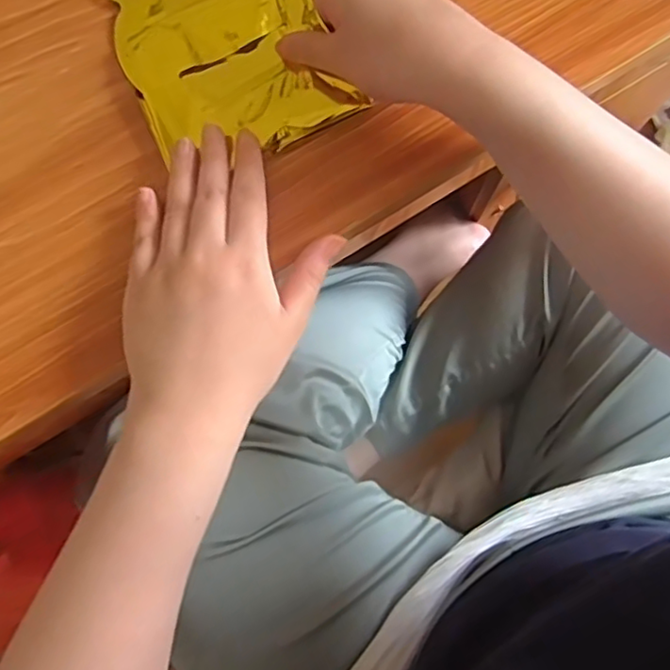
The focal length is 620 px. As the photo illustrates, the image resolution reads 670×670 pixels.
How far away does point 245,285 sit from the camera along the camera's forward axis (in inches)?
12.98

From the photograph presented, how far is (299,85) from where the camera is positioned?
359mm

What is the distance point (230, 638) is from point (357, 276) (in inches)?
12.45

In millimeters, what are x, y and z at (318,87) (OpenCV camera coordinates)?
(-10, -151, 361)

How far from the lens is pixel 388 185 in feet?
1.198

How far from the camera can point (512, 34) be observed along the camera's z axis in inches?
14.99

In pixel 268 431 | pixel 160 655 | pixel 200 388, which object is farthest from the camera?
pixel 268 431

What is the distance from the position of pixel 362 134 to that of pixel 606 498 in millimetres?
348

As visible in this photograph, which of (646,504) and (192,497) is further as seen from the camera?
(646,504)

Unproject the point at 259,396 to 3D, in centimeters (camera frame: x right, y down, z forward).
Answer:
(-3.8, 2.9, 33.8)

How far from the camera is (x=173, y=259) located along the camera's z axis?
0.331 meters

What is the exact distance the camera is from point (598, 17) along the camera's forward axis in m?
0.368

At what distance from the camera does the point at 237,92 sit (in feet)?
1.191

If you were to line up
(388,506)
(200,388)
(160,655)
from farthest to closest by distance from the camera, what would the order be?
(388,506) > (160,655) > (200,388)

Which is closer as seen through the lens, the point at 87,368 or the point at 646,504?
the point at 87,368

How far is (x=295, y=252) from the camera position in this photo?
34.9 cm

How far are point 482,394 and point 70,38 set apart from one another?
0.448 m

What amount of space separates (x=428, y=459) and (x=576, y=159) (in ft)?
1.372

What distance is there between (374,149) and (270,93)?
2.79 inches

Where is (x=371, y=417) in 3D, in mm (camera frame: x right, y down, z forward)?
(35, 70, 573)

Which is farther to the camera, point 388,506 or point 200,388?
point 388,506

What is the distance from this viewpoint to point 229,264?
32.8 cm

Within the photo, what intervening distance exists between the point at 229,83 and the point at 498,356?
339 mm
